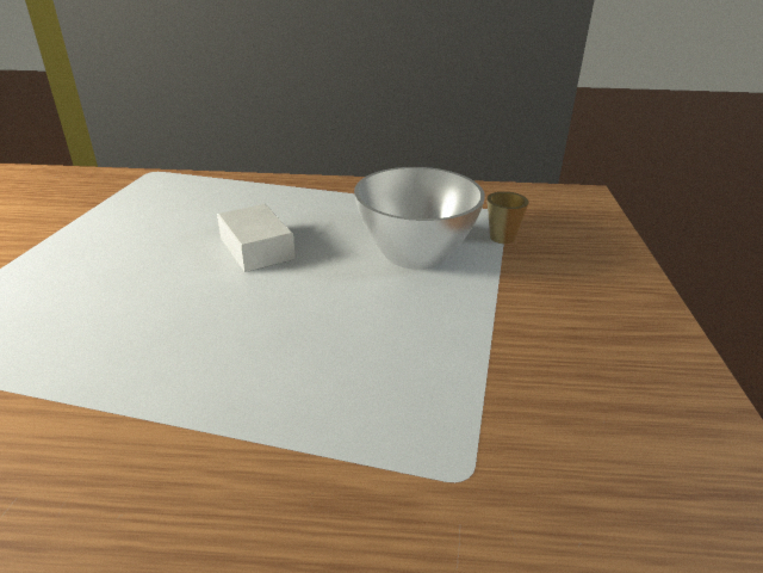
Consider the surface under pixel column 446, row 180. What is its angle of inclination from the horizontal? 78 degrees.
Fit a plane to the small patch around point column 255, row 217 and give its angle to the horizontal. 0 degrees.
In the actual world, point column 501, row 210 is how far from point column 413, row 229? 13.3 cm.
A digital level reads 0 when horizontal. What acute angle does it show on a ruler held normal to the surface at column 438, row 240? 21 degrees.
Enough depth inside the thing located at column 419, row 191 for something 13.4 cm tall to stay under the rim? No.
